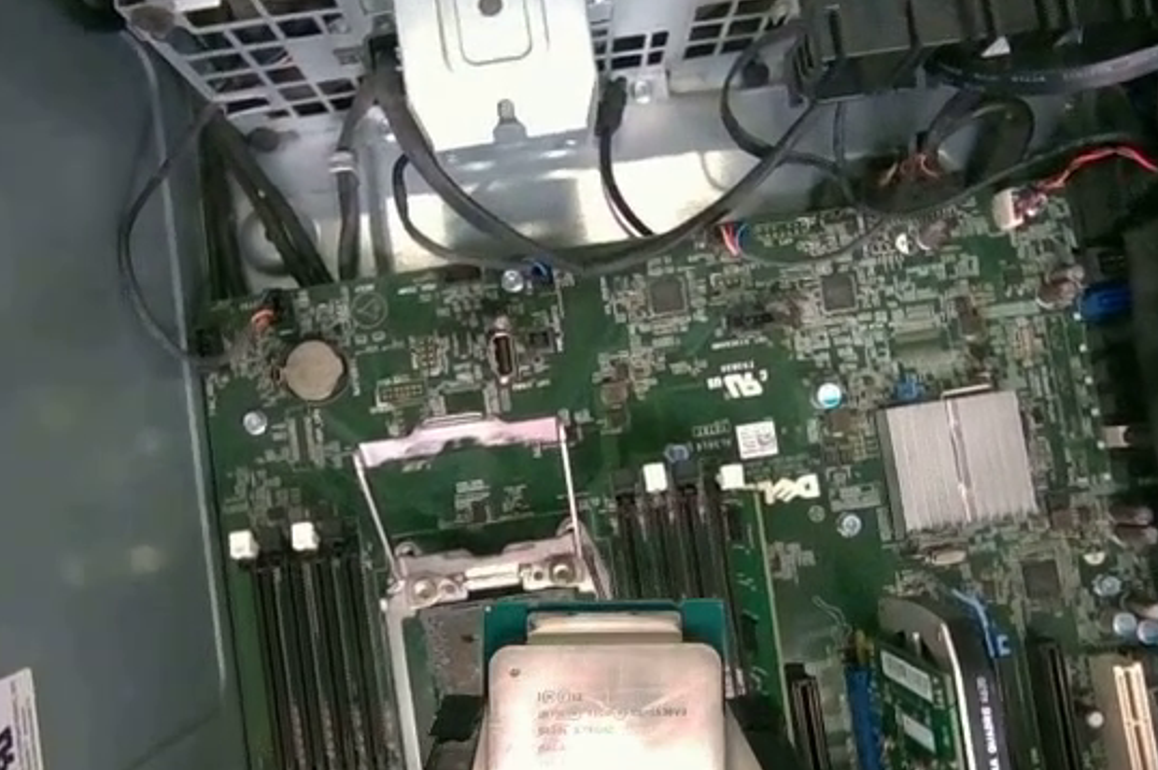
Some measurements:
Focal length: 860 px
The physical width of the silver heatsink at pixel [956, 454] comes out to 4.6 centimeters.
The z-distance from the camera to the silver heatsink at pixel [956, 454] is 27.7 centimeters.
